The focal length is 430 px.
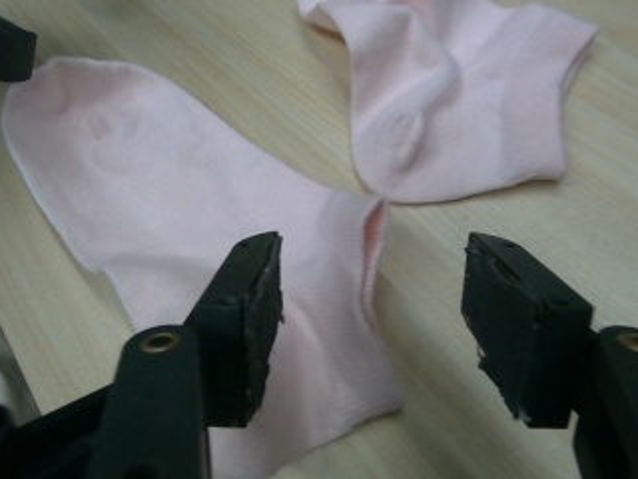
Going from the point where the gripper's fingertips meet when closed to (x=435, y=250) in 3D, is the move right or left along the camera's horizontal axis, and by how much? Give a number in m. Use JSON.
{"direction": "right", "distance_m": 0.025}

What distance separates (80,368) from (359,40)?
0.150 meters

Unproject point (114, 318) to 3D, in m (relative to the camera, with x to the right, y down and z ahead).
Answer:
(-0.073, 0.028, 0.158)

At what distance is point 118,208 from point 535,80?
0.533ft

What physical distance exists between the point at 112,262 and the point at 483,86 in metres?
0.151

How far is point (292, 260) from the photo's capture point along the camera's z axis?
150 mm

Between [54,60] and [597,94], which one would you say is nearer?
[597,94]

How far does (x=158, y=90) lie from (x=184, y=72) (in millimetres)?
16

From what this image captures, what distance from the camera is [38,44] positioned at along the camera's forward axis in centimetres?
23.3

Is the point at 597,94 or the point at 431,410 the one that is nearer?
the point at 431,410

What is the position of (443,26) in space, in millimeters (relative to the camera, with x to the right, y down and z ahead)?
(48, -82, 165)

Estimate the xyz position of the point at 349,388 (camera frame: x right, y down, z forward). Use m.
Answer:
(0.009, 0.044, 0.129)

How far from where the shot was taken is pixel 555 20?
0.495 feet

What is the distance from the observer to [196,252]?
160 millimetres

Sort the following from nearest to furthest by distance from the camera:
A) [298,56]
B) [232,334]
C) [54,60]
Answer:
[232,334] < [298,56] < [54,60]

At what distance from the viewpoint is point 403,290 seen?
0.450 ft

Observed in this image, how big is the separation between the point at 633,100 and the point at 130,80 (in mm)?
203

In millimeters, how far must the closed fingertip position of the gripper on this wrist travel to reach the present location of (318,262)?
38

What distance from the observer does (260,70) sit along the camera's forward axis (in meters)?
0.189

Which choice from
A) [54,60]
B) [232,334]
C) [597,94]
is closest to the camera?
[232,334]

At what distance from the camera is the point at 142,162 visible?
180 millimetres

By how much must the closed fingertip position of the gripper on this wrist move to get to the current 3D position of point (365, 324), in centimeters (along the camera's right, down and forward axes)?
(0.1, 2.0, 2.3)

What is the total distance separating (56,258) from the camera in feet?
0.572

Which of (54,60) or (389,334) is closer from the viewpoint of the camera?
(389,334)

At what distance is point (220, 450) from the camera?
0.127 meters

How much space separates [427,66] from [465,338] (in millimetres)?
96

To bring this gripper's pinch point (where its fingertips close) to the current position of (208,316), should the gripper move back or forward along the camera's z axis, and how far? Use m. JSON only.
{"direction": "back", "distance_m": 0.043}
